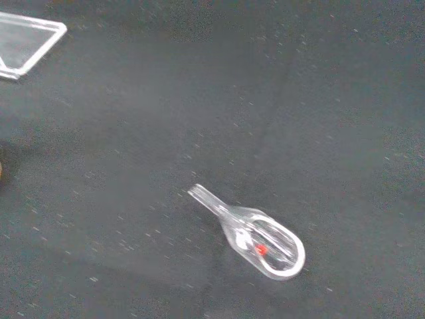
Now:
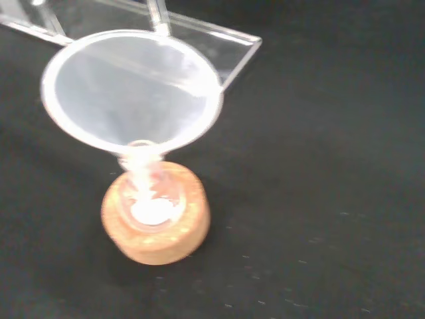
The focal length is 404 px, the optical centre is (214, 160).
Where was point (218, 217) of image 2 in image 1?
[7, 170]
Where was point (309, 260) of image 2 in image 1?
[82, 188]
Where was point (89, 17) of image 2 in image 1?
out of view
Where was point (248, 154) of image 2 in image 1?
[41, 116]
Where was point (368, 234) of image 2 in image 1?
[133, 161]
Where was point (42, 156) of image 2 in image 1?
out of view
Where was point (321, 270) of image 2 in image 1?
[91, 193]
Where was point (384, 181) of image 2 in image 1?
[151, 120]
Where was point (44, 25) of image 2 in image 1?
out of view
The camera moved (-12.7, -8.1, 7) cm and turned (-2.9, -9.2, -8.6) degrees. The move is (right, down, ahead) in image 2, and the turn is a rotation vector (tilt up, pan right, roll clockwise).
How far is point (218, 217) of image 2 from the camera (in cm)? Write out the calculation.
Match in image 1: (7, 170)
Lens distortion: small
Without the rotation = (7, 170) rotated by (2.9, 9.2, 8.6) degrees = (85, 125)
Shift in x = 85 - 218 = -133 px
Pixels from centre = 85 - 214 = -129 px
Depth = (focal length × move right - pixels from centre × move ahead) / shift = (404 × (-12.7) - (-129) × 7) / (-133) = (-5130.8 - (-903)) / (-133) = -4227.8 / (-133) = 31.8 cm
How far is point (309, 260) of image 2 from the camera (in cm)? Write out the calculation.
Match in image 1: (82, 188)
Lens distortion: small
Without the rotation = (82, 188) rotated by (2.9, 9.2, 8.6) degrees = (150, 152)
Shift in x = 150 - 309 = -159 px
Pixels from centre = 150 - 214 = -64 px
Depth = (focal length × move right - pixels from centre × move ahead) / shift = (404 × (-12.7) - (-64) × 7) / (-159) = (-5130.8 - (-448)) / (-159) = -4682.8 / (-159) = 29.5 cm
